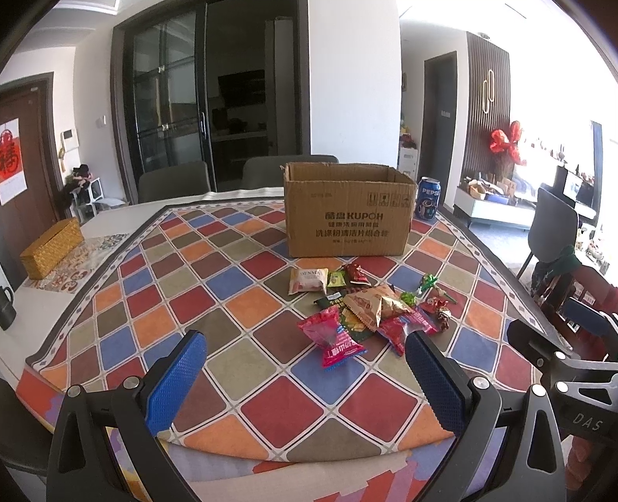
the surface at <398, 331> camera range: 11.2 in
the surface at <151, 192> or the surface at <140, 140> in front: the surface at <151, 192>
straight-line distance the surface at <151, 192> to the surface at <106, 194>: 50.8 in
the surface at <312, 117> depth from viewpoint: 53.7 in
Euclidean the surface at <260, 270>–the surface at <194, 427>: 11.4 in
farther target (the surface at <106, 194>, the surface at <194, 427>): the surface at <106, 194>
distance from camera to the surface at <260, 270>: 16.8 in
